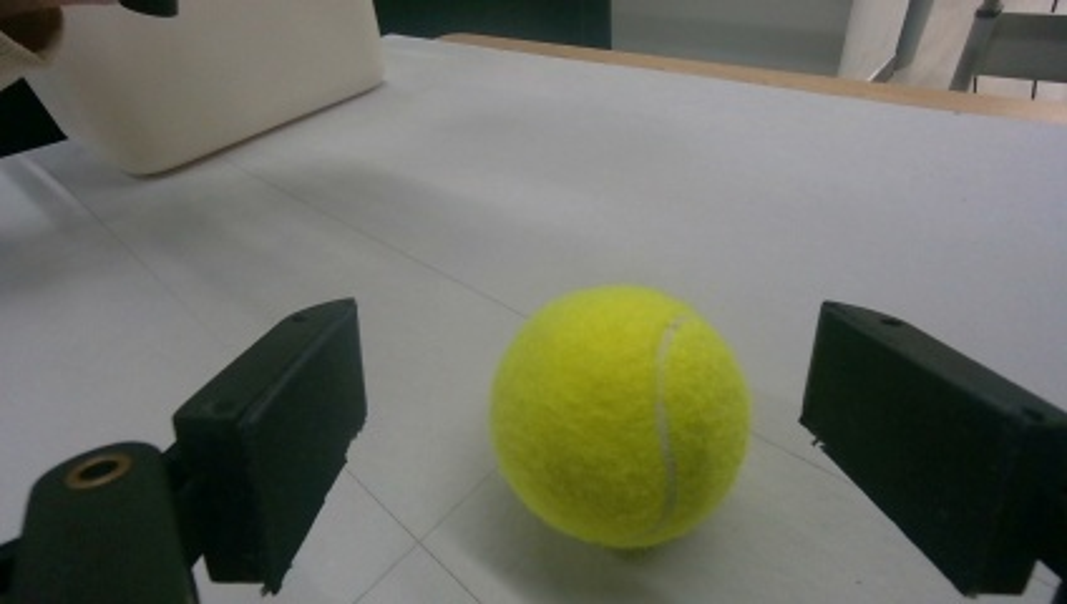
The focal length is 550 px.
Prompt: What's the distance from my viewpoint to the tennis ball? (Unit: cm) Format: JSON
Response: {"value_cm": 11.7}

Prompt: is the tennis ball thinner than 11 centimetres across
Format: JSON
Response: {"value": true}

